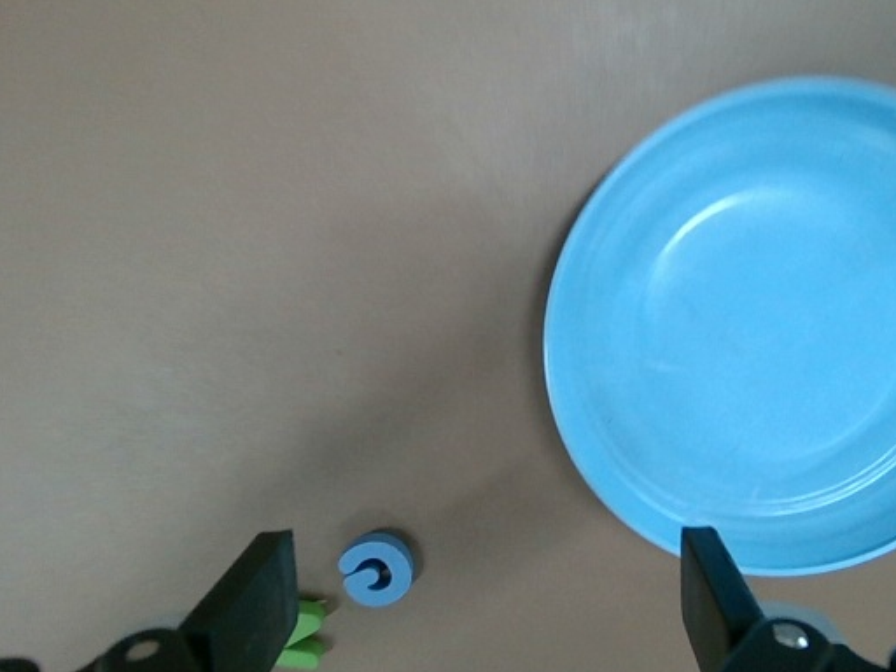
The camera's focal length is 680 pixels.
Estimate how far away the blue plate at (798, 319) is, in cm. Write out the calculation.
Physical size: about 19.8 cm
Edges: (797, 79), (797, 573)
Apparent size = 573 - 79 = 494 px
Distance = focal length * physical size / apparent size = 680 * 19.8 / 494 = 27.3 cm
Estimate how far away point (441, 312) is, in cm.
28.1
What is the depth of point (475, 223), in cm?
27.5
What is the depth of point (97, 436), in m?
0.29
